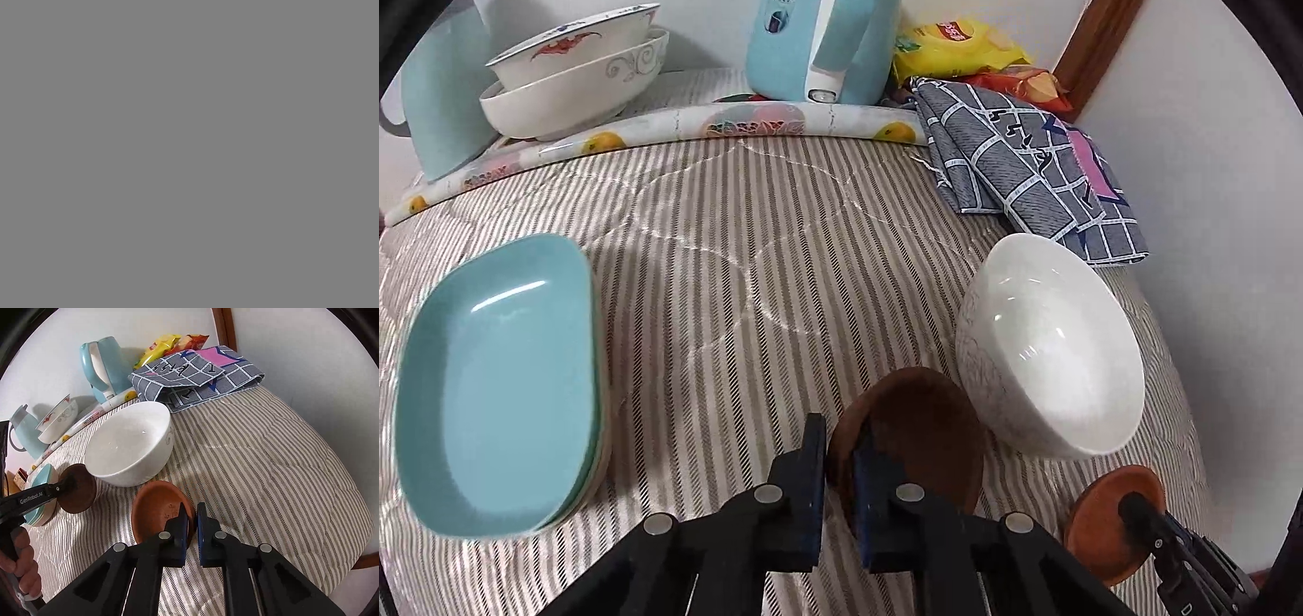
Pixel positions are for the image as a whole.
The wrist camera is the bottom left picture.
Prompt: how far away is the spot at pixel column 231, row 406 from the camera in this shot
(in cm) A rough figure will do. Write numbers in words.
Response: twenty-three centimetres

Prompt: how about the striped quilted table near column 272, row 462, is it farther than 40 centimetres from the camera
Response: no

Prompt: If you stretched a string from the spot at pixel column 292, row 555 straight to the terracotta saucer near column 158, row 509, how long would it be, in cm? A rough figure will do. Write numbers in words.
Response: fourteen centimetres

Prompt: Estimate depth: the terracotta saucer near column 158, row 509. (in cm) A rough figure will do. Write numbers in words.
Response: twelve centimetres

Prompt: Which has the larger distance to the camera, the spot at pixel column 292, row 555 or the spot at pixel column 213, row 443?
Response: the spot at pixel column 213, row 443

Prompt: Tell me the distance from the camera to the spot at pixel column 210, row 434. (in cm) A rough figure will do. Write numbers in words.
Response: twenty centimetres

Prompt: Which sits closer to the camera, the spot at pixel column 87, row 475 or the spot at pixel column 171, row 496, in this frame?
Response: the spot at pixel column 171, row 496

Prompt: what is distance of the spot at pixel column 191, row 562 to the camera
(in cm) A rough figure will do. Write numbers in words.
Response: twelve centimetres

